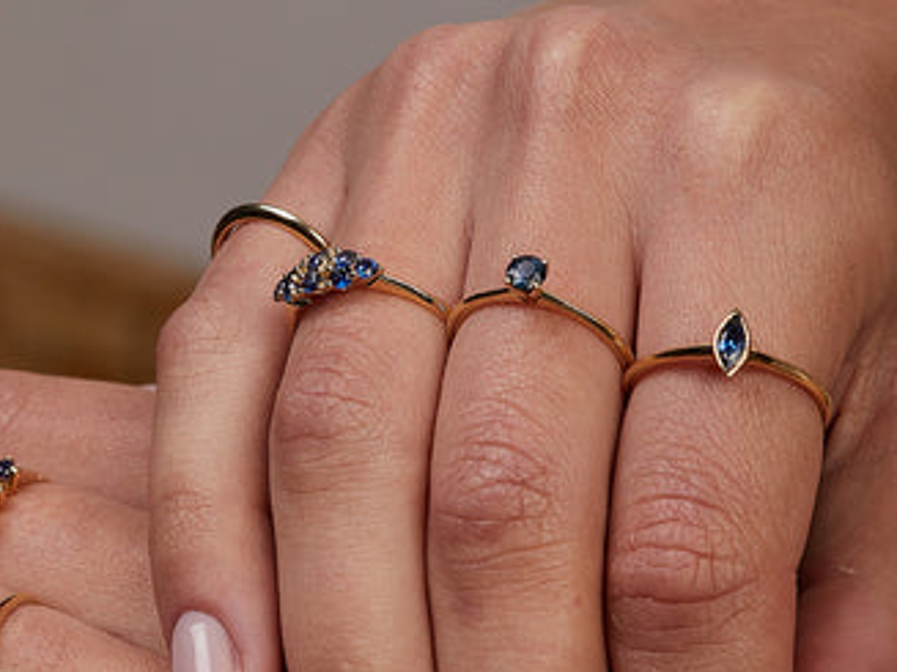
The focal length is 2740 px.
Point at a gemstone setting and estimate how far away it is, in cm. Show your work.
Location: (327, 275)
Edges: (275, 292), (377, 261)
Size in the image = √((377 − 275)² + (292 − 261)²) = 107 px
Actual size ≈ 1.1 cm
Depth = focal length × actual size / size in the image = 2740 × 1.1 / 107 = 28.2 cm
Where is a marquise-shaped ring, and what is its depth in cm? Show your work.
Location: (731, 360)
Edges: (632, 363), (827, 390)
Size in the image = √((827 − 632)² + (390 − 363)²) = 197 px
Actual size ≈ 1.8 cm
Depth = focal length × actual size / size in the image = 2740 × 1.8 / 197 = 25.0 cm
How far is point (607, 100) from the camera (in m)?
0.283
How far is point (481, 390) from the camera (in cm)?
26.1
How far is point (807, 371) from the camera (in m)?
0.264
